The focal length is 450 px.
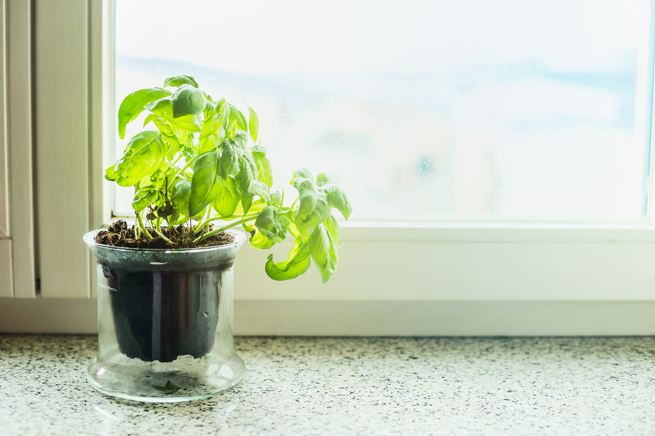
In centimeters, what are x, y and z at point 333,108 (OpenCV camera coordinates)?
(1, -20, 80)

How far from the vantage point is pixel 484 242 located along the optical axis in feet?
2.57

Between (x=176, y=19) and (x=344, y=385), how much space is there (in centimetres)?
65

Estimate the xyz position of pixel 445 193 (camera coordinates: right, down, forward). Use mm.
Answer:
(216, -45, 828)

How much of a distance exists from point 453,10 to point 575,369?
2.06ft

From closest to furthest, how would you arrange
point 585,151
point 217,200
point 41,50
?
point 217,200
point 41,50
point 585,151

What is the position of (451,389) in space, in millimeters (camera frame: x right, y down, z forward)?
(171, 236, 623)

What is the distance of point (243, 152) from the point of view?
0.50 metres

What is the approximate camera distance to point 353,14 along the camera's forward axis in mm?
790

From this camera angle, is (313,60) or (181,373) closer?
(181,373)

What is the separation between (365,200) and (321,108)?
0.60 feet

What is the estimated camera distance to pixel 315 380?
64cm

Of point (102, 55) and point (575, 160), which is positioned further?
point (575, 160)

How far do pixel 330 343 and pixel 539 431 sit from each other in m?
0.36

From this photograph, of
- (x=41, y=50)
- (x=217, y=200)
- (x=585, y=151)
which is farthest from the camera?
(x=585, y=151)

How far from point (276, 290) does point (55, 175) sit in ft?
1.30

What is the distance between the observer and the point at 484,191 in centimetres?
83

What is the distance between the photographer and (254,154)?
22.4 inches

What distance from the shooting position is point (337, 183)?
83 centimetres

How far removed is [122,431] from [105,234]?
0.80ft

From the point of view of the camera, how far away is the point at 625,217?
833 mm

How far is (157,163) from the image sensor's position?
520 millimetres
